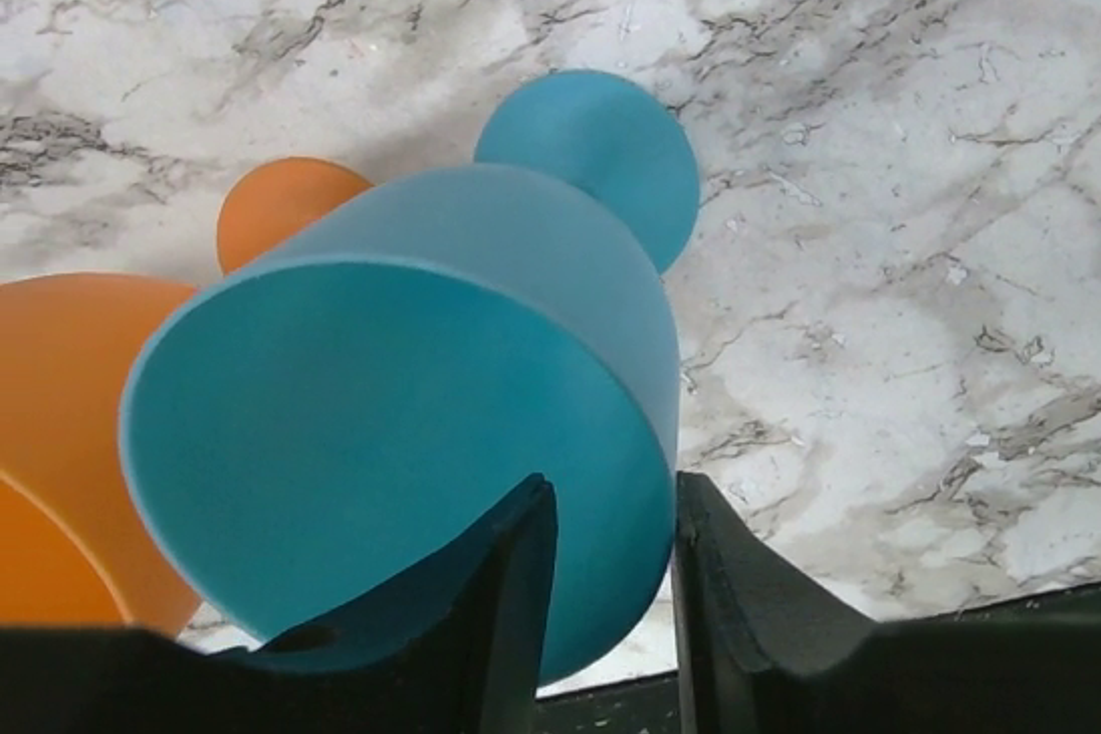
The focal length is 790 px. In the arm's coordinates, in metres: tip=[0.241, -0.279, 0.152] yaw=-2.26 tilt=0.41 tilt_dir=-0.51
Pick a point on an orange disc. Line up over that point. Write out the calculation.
Orange disc: at (278, 198)
Where the gripper would land: (655, 270)
Gap right in the image ~ -0.128 m
Gap up in the image ~ 0.022 m
Image right, in the arm's axes = (cos(yaw), sin(yaw)) = (cos(-2.26), sin(-2.26)) = (-0.636, -0.772)
Image up, in the arm's axes = (-sin(yaw), cos(yaw)) = (0.772, -0.636)
Move = gap right * image right + gap up * image up = -0.128 * (-0.636, -0.772) + 0.022 * (0.772, -0.636) = (0.098, 0.085) m
Goal = tip + move = (0.241, -0.279) + (0.098, 0.085) = (0.339, -0.194) m
Length of the move = sqrt(0.098**2 + 0.085**2) = 0.130 m
Lined up already (within 0.02 m)? 0.130 >= 0.02, so no
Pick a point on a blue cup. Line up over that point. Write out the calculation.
Blue cup: at (463, 334)
Where the gripper would land: (655, 270)
Gap right in the image ~ -0.042 m
Gap up in the image ~ 0.008 m (as if seen from straight overhead; perspective puts the point's pixel below the landing spot)
Image right, in the arm's axes = (cos(yaw), sin(yaw)) = (cos(-2.26), sin(-2.26)) = (-0.636, -0.772)
Image up, in the arm's axes = (-sin(yaw), cos(yaw)) = (0.772, -0.636)
Move = gap right * image right + gap up * image up = -0.042 * (-0.636, -0.772) + 0.008 * (0.772, -0.636) = (0.033, 0.027) m
Goal = tip + move = (0.241, -0.279) + (0.033, 0.027) = (0.274, -0.252) m
Length of the move = sqrt(0.033**2 + 0.027**2) = 0.043 m
Lined up already (within 0.02 m)? 0.043 >= 0.02, so no
